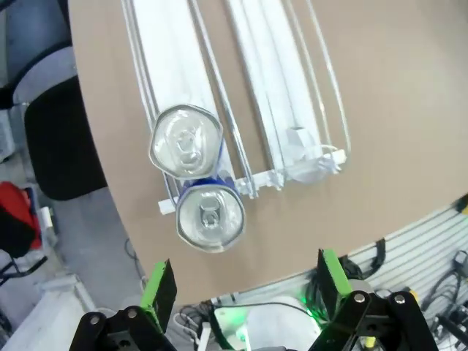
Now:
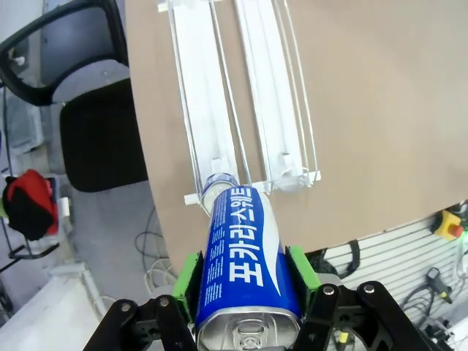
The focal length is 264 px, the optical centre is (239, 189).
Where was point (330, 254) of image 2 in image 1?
[353, 251]
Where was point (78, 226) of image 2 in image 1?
[64, 236]
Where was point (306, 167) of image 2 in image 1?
[328, 143]
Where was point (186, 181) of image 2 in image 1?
[159, 183]
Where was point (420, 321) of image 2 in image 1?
[446, 309]
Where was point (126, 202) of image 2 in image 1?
[111, 204]
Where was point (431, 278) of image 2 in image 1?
[459, 262]
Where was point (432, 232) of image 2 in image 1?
[459, 211]
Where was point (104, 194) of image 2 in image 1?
[86, 198]
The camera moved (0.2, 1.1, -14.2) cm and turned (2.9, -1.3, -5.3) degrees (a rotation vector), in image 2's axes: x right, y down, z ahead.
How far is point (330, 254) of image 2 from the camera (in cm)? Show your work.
Same point in image 1: (353, 251)
Lens distortion: too large to triangulate
Estimated depth ≈ 66.3 cm
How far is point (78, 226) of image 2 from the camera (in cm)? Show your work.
Same point in image 1: (64, 236)
Lens distortion: too large to triangulate
Estimated depth ≈ 136.6 cm
